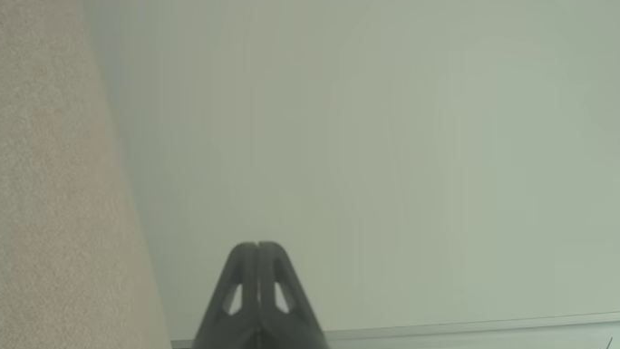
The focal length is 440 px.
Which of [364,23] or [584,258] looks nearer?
[364,23]

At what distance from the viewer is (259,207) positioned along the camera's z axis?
829 mm

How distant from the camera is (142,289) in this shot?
0.43 meters

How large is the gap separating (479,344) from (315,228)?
485mm

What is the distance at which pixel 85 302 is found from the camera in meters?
0.29

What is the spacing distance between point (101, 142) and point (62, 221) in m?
0.12

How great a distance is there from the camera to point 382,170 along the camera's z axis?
814 mm

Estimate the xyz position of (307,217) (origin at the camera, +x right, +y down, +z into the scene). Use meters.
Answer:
(-0.004, 0.083, 0.845)

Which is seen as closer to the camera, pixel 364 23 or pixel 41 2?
pixel 41 2

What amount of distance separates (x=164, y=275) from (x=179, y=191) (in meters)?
0.20

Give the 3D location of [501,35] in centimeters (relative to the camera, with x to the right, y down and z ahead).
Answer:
(29.0, -20.9, 72.5)

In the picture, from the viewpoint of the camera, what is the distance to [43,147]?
0.851ft

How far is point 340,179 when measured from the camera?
81.8cm

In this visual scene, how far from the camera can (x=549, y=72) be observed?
748 millimetres

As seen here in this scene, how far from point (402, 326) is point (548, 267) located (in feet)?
1.03

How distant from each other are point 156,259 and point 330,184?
377mm

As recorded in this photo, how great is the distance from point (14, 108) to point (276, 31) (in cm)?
52.7

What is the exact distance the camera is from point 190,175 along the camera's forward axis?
0.80 m

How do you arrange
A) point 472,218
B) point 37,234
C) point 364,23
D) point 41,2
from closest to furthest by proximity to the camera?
point 37,234, point 41,2, point 364,23, point 472,218

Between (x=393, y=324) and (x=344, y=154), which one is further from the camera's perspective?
(x=393, y=324)

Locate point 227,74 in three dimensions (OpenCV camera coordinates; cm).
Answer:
(-13.5, -16.1, 73.3)

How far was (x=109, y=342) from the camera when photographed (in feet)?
1.04

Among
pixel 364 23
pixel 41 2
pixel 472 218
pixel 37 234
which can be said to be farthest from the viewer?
pixel 472 218
